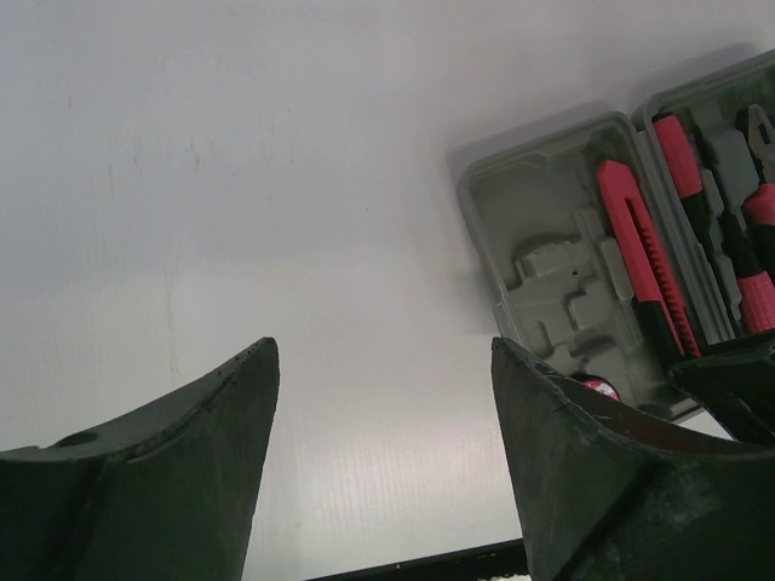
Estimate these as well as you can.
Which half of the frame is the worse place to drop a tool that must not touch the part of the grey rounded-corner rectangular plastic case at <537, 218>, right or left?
Right
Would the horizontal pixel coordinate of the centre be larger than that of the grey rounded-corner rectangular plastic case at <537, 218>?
No
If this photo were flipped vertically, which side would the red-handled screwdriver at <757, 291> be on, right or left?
Right
